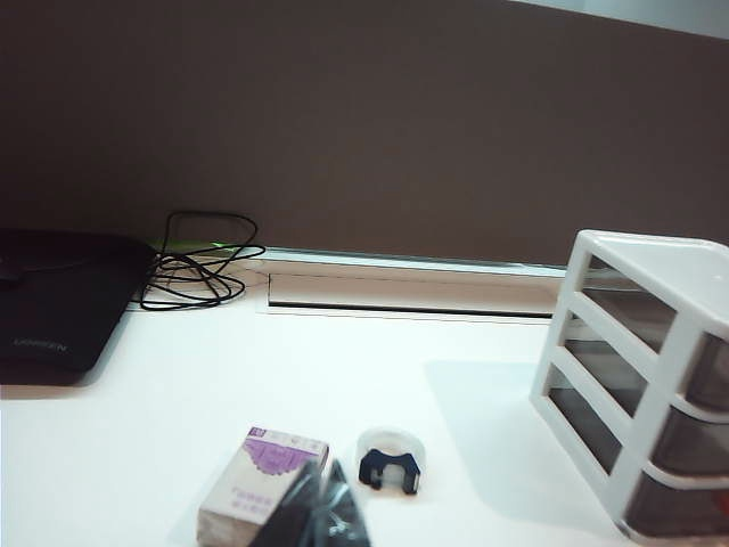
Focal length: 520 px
please estimate depth for the point at x=91, y=351
Report lengths in centimetres. Reply in plain English.
=> The depth is 40.7 cm.
The point at x=686, y=479 — depth? Report lengths in centimetres. Reply in plain English.
=> Depth: 30.8 cm.
Which one's further back, the point at x=46, y=21 or the point at x=391, y=251? Reply in plain English.
=> Looks like the point at x=391, y=251.
From where this photo was taken, how far away is the point at x=320, y=293? Report lengths in centimetres. Reply in plain English.
=> 60.4 cm from the camera.
how much further is the point at x=490, y=286 than the point at x=648, y=268 from the cam
Report lengths in centimetres. Reply in plain English.
=> by 35.2 cm
Between the point at x=91, y=351 and the point at x=686, y=479, what's the distance? Report lengths in centimetres. Reply in plain English.
=> Around 42.3 cm.
What's the straight distance from the point at x=46, y=21 over to the point at x=391, y=251? Report lengths in centimetres. Reply in plain English.
=> I get 44.9 cm.
